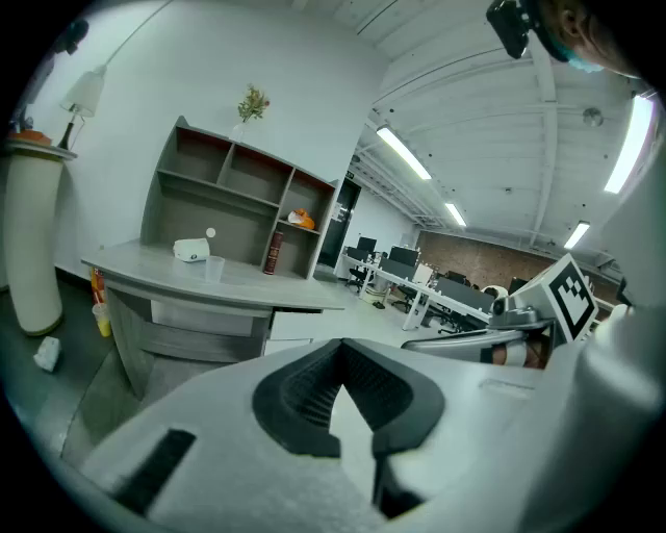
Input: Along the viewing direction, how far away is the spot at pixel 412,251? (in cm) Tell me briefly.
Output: Roughly 261 cm.
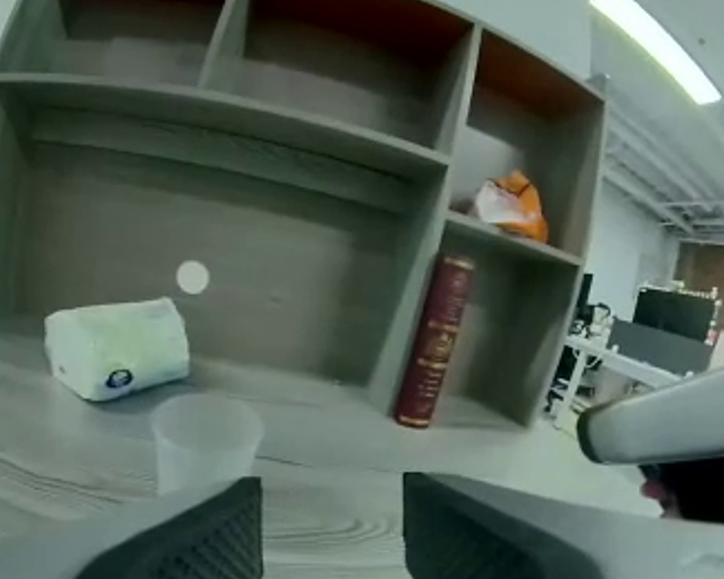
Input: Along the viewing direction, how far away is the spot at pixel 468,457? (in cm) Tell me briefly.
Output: Roughly 37 cm.
